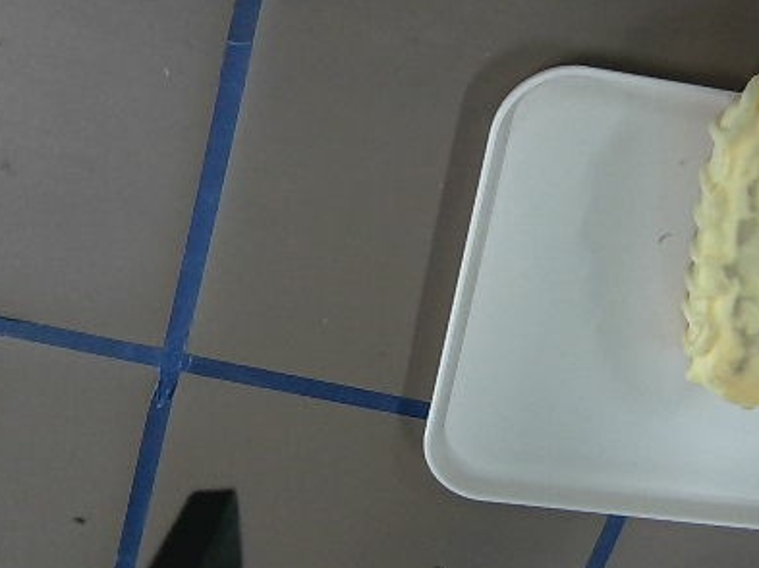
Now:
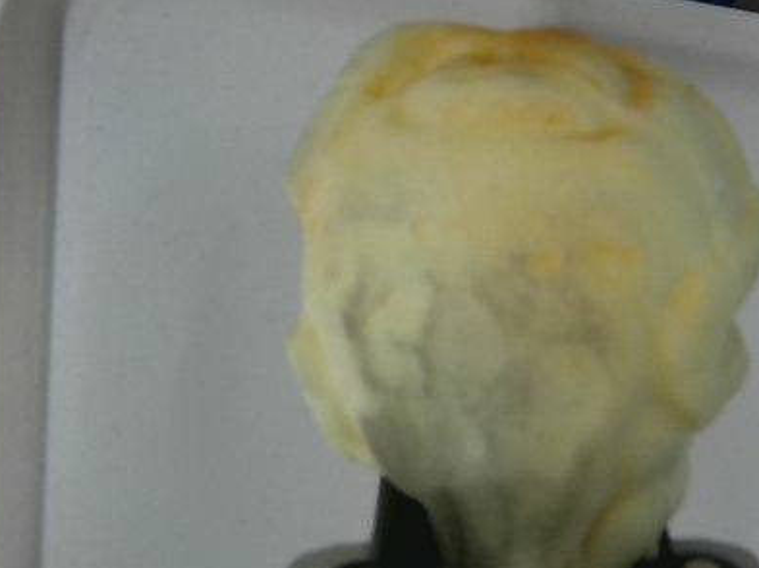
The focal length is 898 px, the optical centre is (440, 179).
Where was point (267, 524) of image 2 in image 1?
[581, 353]
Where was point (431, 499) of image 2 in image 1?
moved
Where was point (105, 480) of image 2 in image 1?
[501, 336]
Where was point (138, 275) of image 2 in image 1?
[534, 233]
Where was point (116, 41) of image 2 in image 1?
[540, 124]
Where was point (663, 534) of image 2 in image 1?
on the gripper
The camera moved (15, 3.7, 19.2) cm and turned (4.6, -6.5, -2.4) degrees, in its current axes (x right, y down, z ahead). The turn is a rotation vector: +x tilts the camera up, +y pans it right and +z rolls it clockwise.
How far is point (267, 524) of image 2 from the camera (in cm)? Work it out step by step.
Same point in image 1: (581, 353)
Lens distortion: small
Corrected for the turn = (581, 353) rotated by (-4.6, 6.5, 2.4) degrees = (682, 443)
Disparity in x = 682 − 267 = 415 px
Pixels from centre = 682 − 440 = 242 px
Depth = (focal length × move right − pixels from centre × move ahead) / disparity = (898 × 15 − 242 × 19.2) / 415 = (13470 − 4646.4) / 415 = 8823.6 / 415 = 21.3 cm
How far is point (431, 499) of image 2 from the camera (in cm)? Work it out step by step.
Same point in image 1: it moved, so can't triangulate
Depth ≈ 12.2 cm
